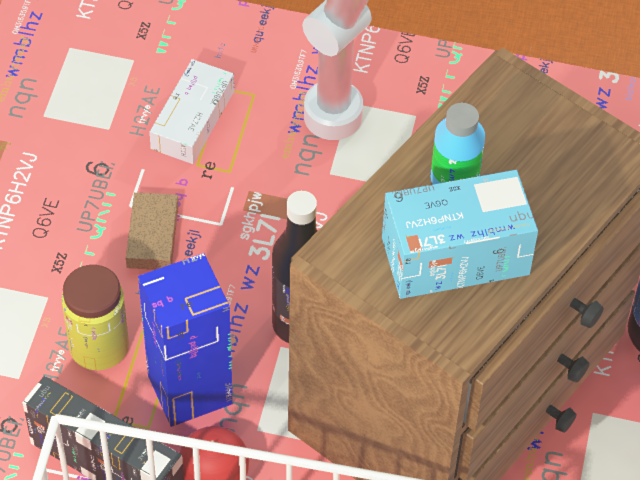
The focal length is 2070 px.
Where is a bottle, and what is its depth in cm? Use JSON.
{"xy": [458, 145], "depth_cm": 192.1}
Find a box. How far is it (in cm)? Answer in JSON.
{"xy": [152, 231], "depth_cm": 231.9}
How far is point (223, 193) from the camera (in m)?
2.377
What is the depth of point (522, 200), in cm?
188.9
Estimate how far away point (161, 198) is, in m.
2.345
